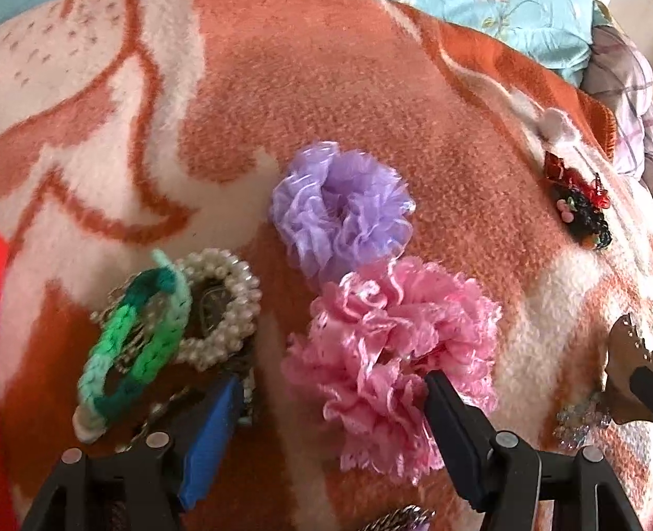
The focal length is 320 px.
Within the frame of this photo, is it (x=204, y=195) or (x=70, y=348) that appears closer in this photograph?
(x=70, y=348)

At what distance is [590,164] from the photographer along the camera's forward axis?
1.026ft

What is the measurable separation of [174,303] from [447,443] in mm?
120

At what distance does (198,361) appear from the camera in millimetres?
133

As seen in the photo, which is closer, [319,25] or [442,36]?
[319,25]

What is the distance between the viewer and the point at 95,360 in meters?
0.10

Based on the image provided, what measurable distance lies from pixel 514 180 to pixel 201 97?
0.24 m

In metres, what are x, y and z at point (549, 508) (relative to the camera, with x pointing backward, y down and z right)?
(-0.105, 0.129, 0.122)

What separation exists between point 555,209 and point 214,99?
279 millimetres

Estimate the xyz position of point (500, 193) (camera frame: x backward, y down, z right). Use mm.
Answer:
(-205, -54, 125)

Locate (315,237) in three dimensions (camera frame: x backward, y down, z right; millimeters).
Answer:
(-138, -12, -5)

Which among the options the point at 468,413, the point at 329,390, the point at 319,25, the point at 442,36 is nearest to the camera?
the point at 468,413

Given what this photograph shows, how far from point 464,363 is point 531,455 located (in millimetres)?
53

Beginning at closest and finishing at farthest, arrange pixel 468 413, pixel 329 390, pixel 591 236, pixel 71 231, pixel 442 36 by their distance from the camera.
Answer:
pixel 468 413 → pixel 329 390 → pixel 71 231 → pixel 591 236 → pixel 442 36

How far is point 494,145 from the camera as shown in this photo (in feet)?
0.76

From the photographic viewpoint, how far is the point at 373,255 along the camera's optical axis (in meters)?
0.14

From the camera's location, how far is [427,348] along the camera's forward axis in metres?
0.11

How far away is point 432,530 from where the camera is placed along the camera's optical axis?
10.1 centimetres

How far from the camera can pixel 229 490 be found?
11.1cm

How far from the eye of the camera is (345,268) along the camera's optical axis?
0.14 m

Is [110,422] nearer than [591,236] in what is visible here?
Yes

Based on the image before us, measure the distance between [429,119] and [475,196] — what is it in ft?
0.25

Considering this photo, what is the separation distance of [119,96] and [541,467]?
29.6 cm
